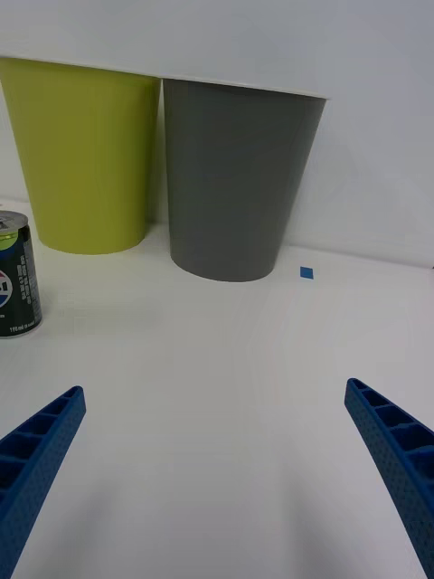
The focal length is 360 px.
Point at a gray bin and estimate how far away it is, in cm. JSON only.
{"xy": [234, 175], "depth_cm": 39.5}
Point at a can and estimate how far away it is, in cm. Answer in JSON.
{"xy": [20, 306], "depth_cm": 31.2}
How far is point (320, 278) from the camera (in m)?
0.521
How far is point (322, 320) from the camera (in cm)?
41.8
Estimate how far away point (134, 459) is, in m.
0.234
